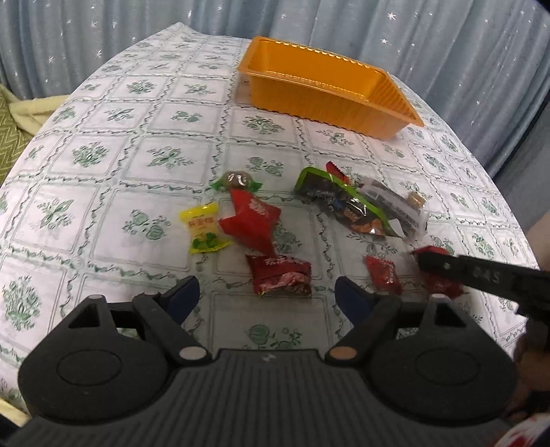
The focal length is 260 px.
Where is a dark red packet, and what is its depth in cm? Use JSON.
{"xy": [280, 275], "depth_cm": 17.6}
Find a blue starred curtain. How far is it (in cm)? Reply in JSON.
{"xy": [447, 41], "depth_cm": 64.2}
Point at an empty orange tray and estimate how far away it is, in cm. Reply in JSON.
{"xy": [395, 103], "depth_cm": 37.0}
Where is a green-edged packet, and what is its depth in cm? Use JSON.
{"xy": [344, 202], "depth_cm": 22.0}
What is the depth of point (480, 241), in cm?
26.5
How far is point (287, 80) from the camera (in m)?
0.280
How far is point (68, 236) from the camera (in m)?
0.168
